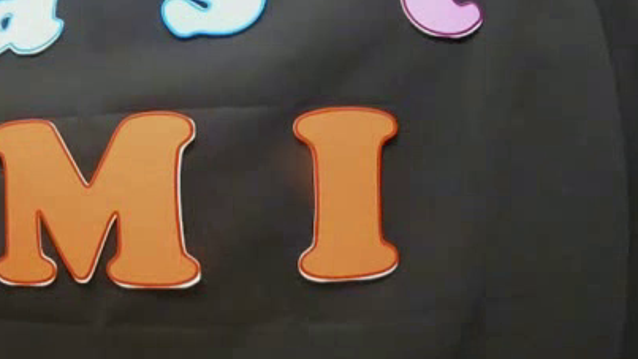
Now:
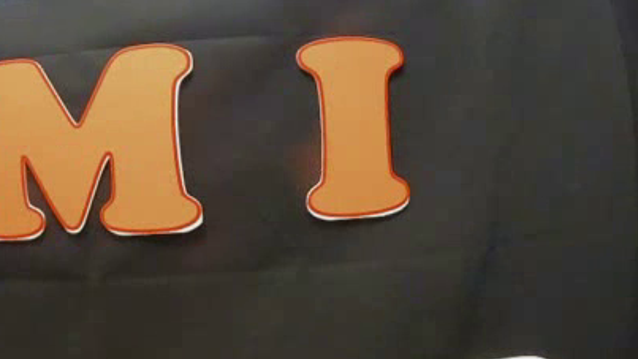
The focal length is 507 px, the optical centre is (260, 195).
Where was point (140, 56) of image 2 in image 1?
[147, 122]
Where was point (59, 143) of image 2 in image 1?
[71, 200]
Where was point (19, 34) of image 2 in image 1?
[37, 93]
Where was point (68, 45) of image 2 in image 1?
[82, 107]
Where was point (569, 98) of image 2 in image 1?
[562, 162]
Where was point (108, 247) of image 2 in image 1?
[113, 297]
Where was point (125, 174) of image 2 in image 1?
[131, 233]
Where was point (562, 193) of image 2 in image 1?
[551, 256]
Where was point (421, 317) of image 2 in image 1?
out of view
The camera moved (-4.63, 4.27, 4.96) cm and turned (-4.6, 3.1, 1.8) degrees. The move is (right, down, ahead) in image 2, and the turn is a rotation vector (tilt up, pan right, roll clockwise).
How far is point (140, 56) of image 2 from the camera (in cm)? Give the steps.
Same point in image 1: (147, 122)
Lens distortion: too large to triangulate
Estimated depth ≈ 69.0 cm
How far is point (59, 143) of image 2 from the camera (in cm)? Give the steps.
Same point in image 1: (71, 200)
Lens distortion: too large to triangulate
Estimated depth ≈ 68.6 cm
